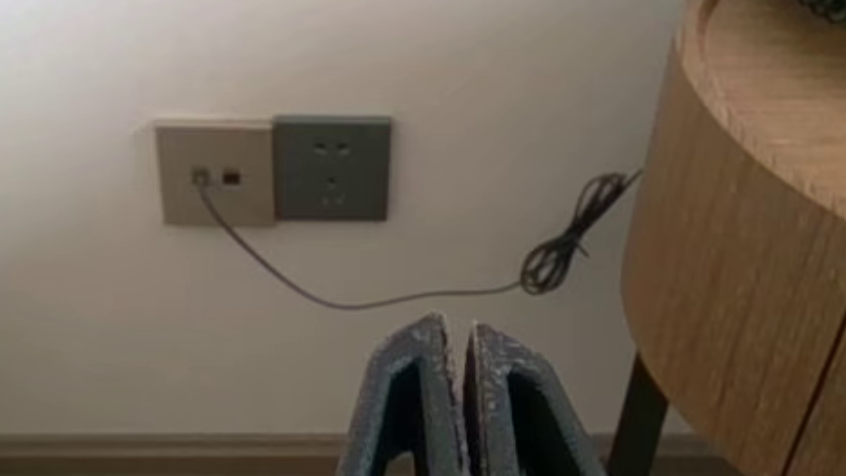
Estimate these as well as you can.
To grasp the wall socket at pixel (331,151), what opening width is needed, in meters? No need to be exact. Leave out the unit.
0.09
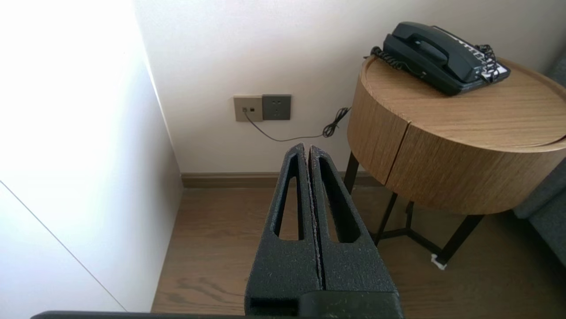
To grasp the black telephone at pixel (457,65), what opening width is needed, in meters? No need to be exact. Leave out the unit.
0.10
